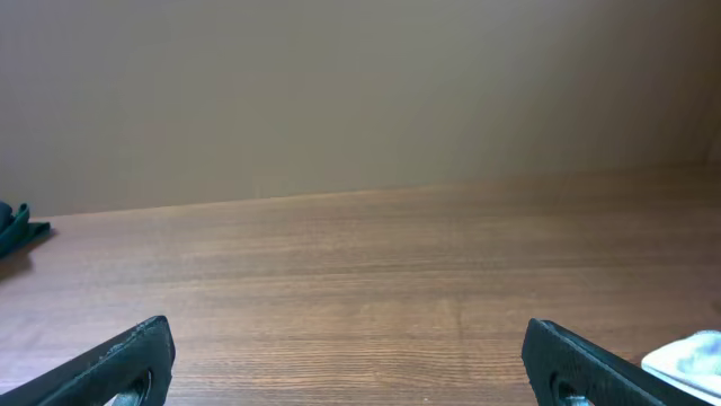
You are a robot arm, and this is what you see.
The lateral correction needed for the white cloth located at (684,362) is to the right.
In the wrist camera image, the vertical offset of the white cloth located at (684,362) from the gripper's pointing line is 0.144 m down.
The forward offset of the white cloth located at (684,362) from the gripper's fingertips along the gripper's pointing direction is 0.121 m.
